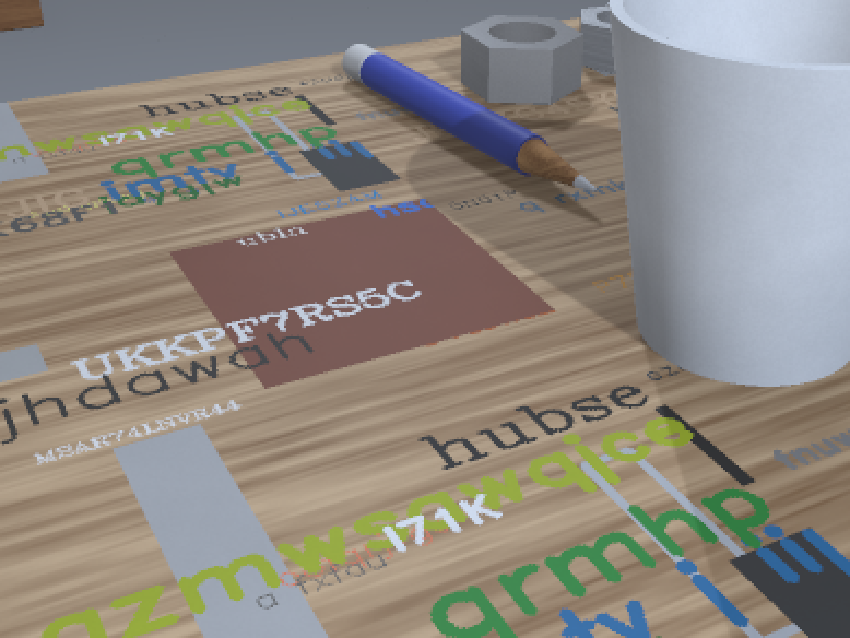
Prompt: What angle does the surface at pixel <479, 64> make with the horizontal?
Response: 90 degrees

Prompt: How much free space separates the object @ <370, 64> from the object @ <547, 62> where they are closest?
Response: 1.9 centimeters

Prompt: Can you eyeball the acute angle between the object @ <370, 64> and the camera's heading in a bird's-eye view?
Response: 32 degrees

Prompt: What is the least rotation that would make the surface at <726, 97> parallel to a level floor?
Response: 82 degrees

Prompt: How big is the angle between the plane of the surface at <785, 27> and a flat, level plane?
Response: 81 degrees

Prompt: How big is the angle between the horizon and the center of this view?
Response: 30 degrees

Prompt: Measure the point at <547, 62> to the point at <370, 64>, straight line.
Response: 6.3 centimeters

